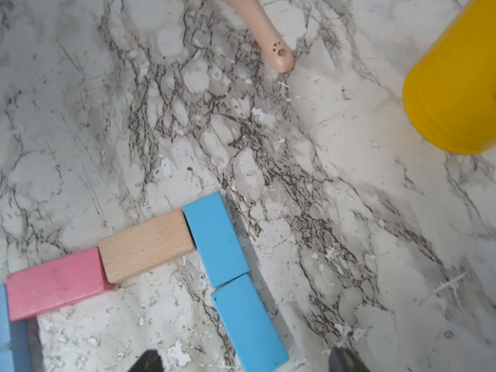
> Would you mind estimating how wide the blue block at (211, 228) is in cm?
2.8
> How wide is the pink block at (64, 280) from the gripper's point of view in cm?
2.9
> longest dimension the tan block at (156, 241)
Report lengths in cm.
6.1
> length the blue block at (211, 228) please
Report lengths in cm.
5.8
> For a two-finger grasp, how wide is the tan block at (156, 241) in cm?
3.0
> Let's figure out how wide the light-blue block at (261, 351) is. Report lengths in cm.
2.8
